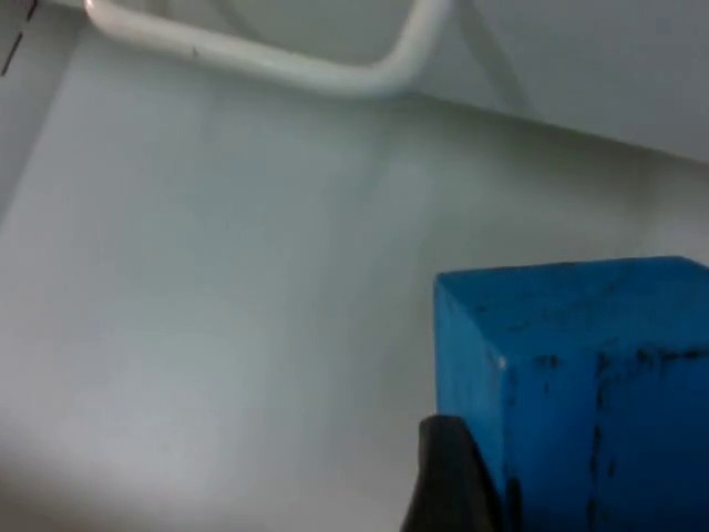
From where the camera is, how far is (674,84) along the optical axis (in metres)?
0.14

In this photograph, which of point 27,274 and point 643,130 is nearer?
point 643,130

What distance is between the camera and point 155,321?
240mm

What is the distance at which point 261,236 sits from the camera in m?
0.24

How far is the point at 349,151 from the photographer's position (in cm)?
24.2

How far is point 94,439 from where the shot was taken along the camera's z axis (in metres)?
0.23

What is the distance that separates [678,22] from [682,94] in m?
0.02

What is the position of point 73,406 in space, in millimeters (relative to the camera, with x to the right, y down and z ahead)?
(-96, 42, 235)

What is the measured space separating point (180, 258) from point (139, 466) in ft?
0.24

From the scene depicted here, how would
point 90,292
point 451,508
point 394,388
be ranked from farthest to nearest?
point 90,292 > point 394,388 > point 451,508

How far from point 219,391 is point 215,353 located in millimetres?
14

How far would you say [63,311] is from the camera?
0.24m

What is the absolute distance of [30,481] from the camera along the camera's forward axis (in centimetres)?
22.9

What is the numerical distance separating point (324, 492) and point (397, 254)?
0.08 meters

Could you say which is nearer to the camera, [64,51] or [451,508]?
[451,508]

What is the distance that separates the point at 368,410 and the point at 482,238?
0.07 metres

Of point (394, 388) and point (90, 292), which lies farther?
point (90, 292)

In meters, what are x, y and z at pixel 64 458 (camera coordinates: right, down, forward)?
(-0.097, 0.058, 0.230)

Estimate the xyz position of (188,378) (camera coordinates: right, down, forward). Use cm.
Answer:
(-5.6, 3.2, 23.2)

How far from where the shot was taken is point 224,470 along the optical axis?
223 millimetres

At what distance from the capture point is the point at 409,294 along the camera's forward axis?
0.23 metres

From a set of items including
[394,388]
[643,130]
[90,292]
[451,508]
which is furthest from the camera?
[90,292]
